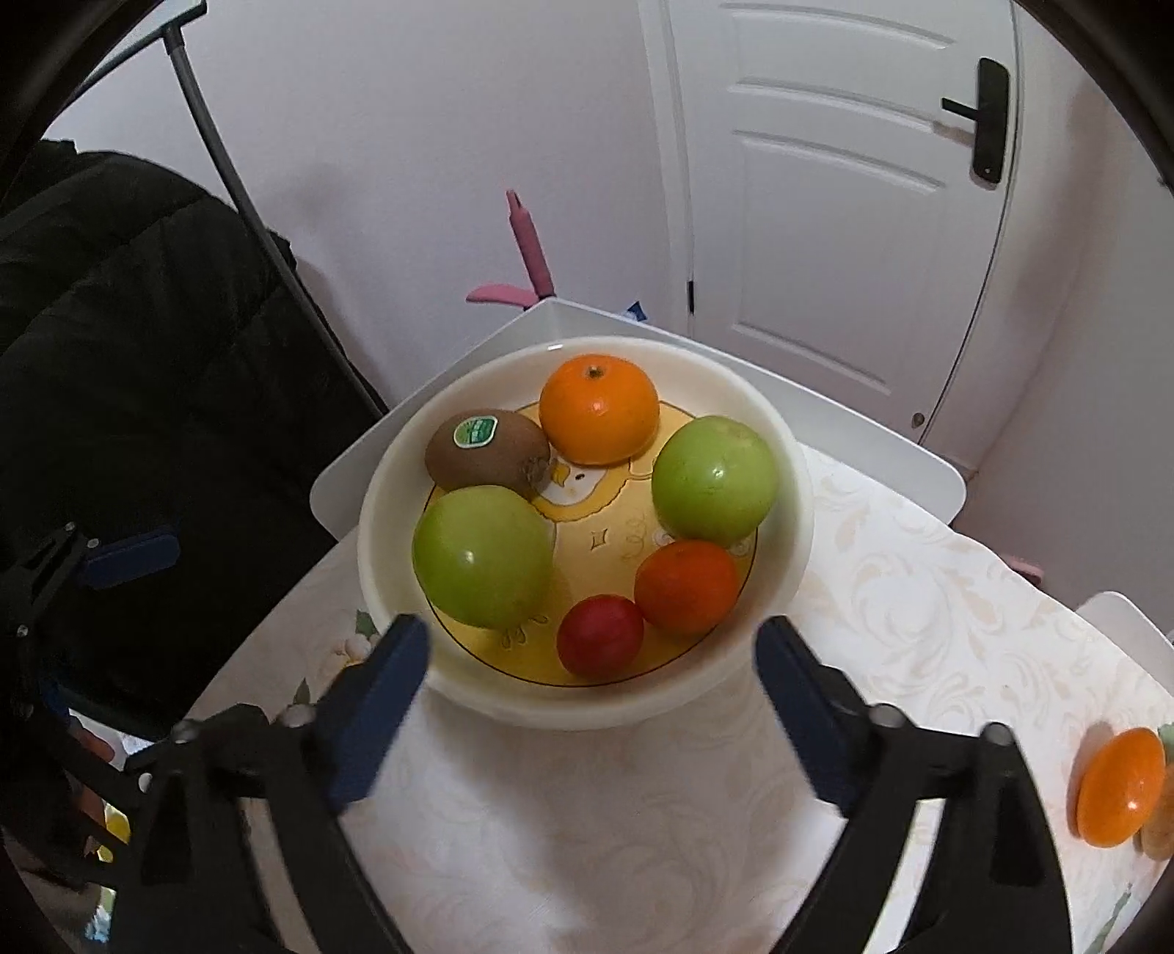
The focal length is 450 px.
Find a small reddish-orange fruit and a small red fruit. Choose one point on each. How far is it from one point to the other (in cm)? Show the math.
Small reddish-orange fruit: pixel (687, 588), depth ≈ 14.8 cm
Small red fruit: pixel (599, 635), depth ≈ 14.7 cm
Difference across the image ≈ 3.4 cm
Depth difference = 14.8 − 14.7 = 0.1 cm
Distance = √(difference across the image² + depth difference²) = √(3.4² + 0.1²) = 3.4 cm
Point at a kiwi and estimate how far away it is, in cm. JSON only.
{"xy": [485, 448], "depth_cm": 19.1}
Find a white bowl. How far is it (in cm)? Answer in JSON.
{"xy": [793, 514], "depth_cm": 16.4}
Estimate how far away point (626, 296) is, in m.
1.07
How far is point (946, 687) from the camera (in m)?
0.14
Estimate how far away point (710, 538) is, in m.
0.17
